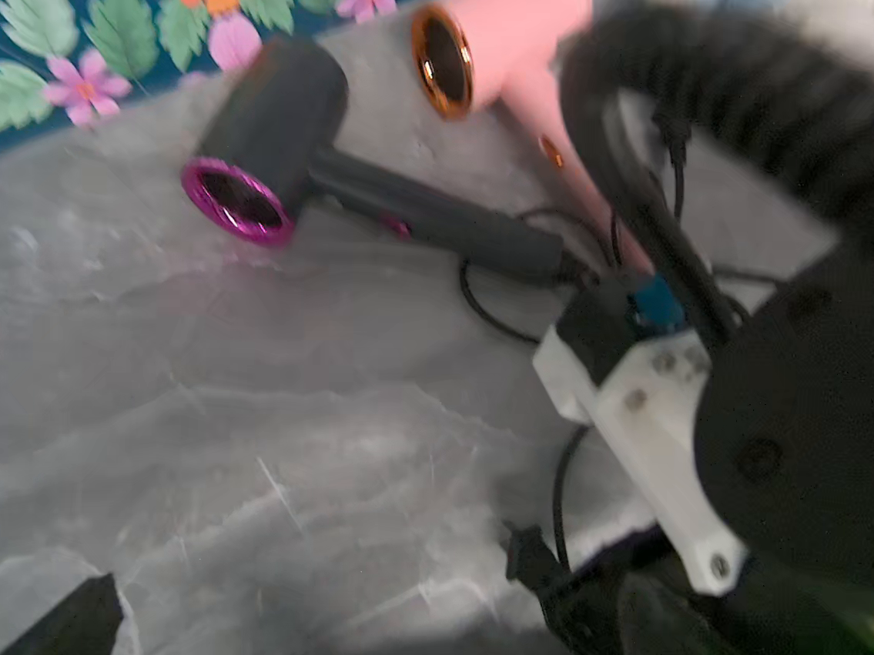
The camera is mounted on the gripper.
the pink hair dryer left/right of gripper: right
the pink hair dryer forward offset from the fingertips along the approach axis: 31.4 cm
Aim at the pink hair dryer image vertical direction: up
